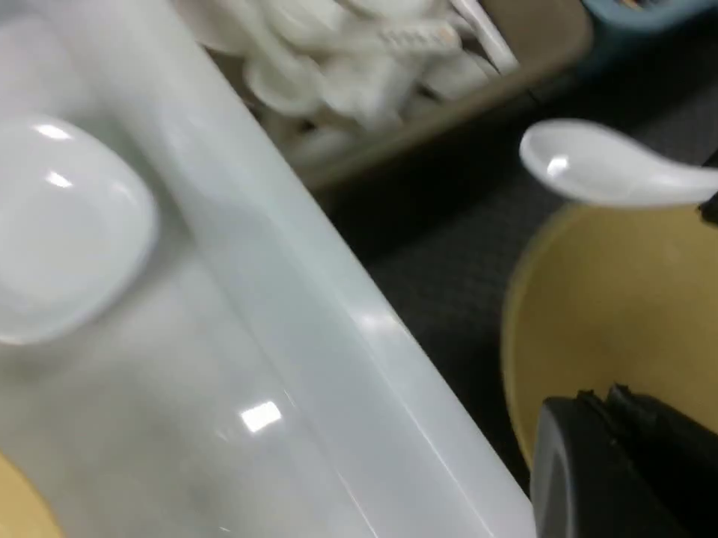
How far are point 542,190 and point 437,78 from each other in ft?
0.342

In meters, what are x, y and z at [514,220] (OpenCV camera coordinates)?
(0.103, -0.032, 0.449)

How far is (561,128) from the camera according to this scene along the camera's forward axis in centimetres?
33.3

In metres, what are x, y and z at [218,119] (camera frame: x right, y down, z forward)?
(-0.059, -0.063, 0.283)

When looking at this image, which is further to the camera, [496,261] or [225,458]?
[496,261]

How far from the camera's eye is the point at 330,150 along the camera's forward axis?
380 millimetres

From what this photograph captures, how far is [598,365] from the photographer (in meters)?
0.395

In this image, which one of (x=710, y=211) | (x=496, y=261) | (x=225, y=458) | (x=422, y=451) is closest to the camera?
(x=422, y=451)

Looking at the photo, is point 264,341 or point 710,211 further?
point 264,341

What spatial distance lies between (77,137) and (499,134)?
0.902 ft

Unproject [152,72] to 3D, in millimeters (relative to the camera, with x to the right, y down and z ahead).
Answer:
(-95, -90, 310)

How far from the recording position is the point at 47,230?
0.392 metres

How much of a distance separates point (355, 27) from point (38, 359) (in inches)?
10.51

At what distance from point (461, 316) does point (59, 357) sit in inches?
9.25

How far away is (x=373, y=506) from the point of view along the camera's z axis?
0.339 metres

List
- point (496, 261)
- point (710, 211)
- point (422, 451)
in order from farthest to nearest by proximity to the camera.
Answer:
point (496, 261) → point (710, 211) → point (422, 451)

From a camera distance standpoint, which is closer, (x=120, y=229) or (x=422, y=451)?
(x=422, y=451)

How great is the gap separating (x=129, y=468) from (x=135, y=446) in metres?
0.012

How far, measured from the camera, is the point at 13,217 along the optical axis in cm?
39.3

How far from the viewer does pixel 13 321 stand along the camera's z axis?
0.351 m

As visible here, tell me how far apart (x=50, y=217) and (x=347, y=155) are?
0.185 m

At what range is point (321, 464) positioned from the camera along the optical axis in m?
0.366

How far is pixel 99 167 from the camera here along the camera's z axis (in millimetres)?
397
